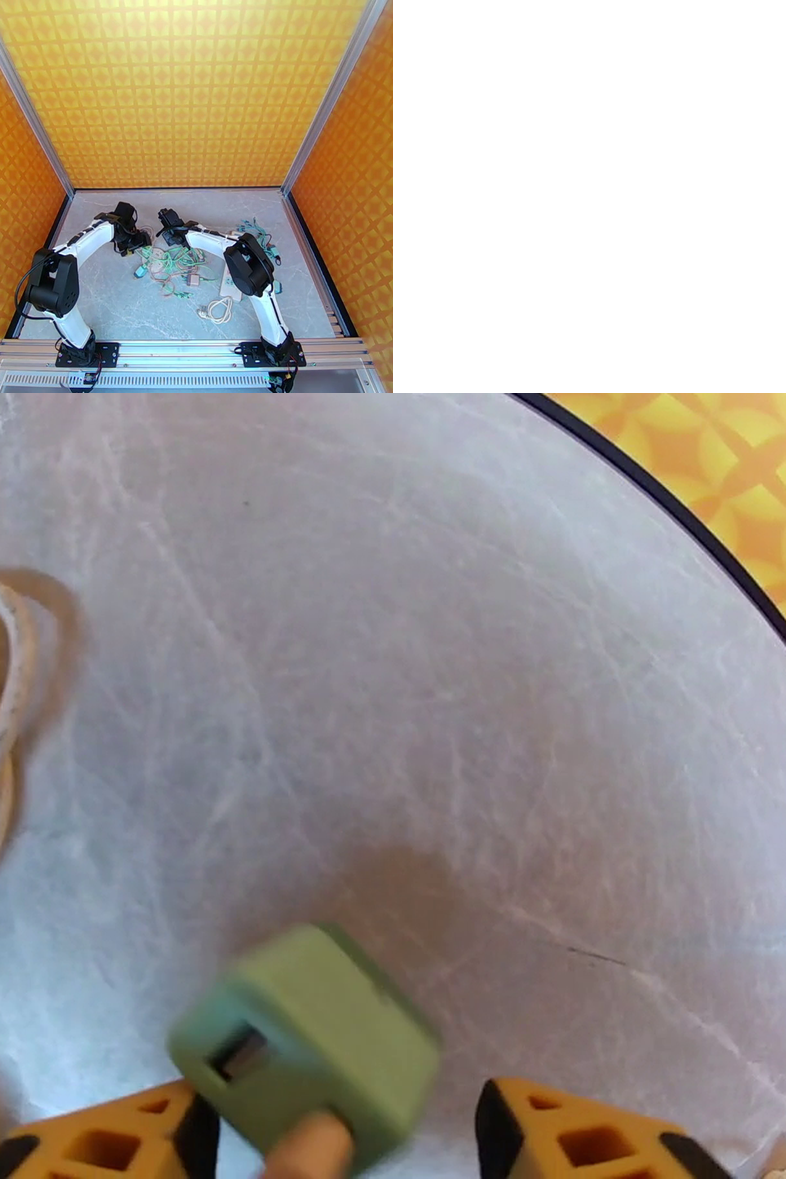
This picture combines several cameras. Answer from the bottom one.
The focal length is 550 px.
- claw tip to the blurred green plug located at <305, 1046> distance (cm): 2.2
